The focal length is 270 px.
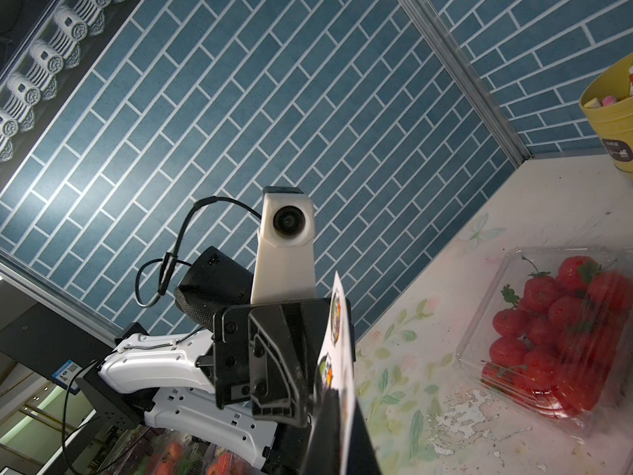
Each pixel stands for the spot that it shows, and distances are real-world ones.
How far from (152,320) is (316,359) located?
2.390ft

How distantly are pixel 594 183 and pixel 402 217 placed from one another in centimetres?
37.0

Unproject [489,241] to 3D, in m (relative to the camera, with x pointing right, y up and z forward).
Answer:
(0.380, -0.008, 0.558)

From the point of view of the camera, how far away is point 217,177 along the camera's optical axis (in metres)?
0.659

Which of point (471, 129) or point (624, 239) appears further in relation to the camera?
point (471, 129)

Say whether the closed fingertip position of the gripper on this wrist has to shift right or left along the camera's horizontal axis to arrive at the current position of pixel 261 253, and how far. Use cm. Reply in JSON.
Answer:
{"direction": "left", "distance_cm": 4.2}

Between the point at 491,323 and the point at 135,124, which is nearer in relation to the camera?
the point at 491,323

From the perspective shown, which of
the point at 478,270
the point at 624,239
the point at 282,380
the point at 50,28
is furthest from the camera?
the point at 50,28

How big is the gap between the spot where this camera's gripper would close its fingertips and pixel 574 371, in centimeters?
30.5

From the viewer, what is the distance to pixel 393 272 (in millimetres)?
725

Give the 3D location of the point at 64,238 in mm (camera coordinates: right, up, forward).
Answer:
(-586, -3, 666)

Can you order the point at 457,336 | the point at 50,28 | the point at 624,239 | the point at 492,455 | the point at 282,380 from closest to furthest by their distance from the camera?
the point at 282,380
the point at 492,455
the point at 624,239
the point at 457,336
the point at 50,28

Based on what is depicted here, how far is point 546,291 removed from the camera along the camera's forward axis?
318mm

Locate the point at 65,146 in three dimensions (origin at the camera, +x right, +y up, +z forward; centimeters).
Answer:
(-54.8, 18.4, 63.0)

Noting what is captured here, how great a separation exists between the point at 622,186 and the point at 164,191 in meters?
0.889

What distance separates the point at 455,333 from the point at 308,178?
45.4 cm

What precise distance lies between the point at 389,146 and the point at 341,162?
12.7cm

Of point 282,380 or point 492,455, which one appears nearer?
point 282,380

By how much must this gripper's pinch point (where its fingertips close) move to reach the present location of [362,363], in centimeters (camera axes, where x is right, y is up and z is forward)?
(10.7, -23.0, 53.6)

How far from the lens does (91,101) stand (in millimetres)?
616

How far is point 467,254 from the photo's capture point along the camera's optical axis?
59.2cm

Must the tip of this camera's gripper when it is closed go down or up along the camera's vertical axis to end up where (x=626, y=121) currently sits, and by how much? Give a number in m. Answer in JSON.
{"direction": "up", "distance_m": 0.188}

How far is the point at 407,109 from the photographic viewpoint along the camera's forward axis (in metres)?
0.652

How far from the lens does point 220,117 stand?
0.637 meters

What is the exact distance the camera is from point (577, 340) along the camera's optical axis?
0.263 m

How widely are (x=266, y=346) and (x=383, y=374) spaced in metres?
0.474

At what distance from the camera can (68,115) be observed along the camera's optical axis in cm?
62.0
